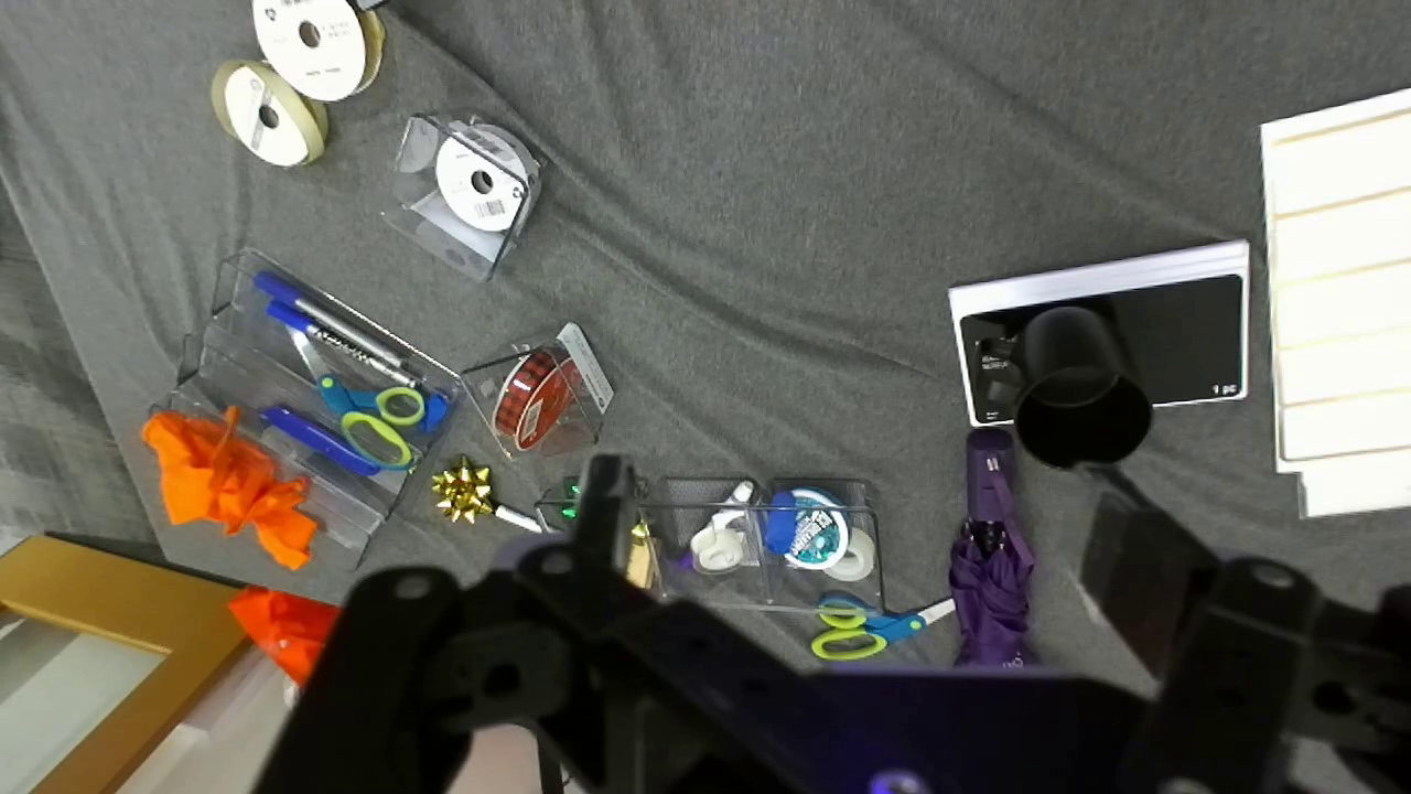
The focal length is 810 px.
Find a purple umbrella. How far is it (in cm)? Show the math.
Pixel: (992, 558)
Edge pixels: (952, 548), (1027, 547)
Apparent size = √((1027 − 952)² + (548 − 547)²) = 75 px
Actual size ≈ 6.6 cm
Depth = focal length × actual size ÷ apparent size = 810 × 6.6 ÷ 75 = 71.3 cm
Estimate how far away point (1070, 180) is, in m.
0.575
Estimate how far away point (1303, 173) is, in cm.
53.5
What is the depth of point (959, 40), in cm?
54.6
